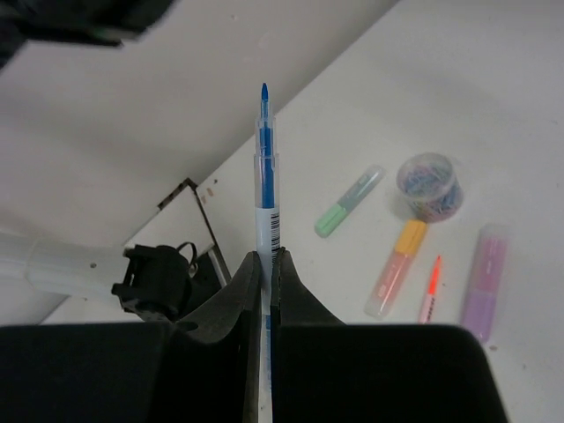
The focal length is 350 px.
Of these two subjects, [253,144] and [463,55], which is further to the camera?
[253,144]

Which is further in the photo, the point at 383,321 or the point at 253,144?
the point at 253,144

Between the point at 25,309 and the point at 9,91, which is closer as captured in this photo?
the point at 9,91

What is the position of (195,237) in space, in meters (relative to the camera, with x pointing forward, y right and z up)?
(0.620, -0.157, -0.042)

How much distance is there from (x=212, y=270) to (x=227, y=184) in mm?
174

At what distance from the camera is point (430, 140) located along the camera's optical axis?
1.471 feet

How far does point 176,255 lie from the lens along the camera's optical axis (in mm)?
433

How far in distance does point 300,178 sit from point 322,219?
10.7cm

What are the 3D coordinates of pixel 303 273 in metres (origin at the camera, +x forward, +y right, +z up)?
(0.453, 0.026, -0.078)

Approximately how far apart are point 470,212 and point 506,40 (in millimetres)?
267

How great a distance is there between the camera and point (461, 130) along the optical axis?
430 millimetres

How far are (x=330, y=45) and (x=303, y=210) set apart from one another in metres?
0.373

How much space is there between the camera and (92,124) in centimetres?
60.6

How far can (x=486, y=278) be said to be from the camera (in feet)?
1.042

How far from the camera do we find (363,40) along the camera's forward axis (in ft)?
2.117

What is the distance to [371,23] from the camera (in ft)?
2.246

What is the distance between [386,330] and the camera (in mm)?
35

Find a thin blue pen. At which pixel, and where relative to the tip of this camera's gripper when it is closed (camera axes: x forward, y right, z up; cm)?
(264, 176), offset (-1.8, -0.2, 3.3)
